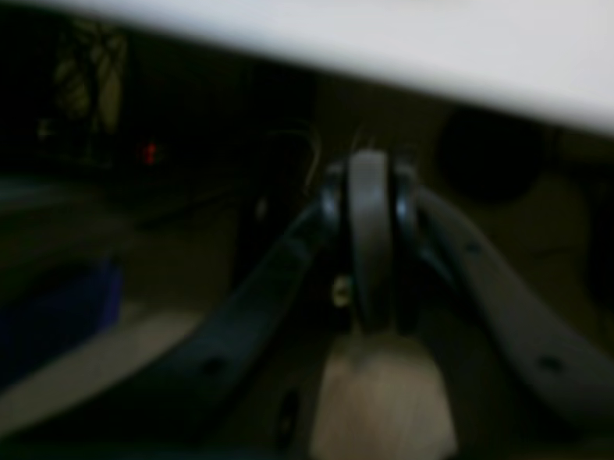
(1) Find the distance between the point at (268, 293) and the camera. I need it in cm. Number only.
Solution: 7.6
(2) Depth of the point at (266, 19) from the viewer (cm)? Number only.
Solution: 13.7
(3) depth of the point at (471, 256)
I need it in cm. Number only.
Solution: 7.8
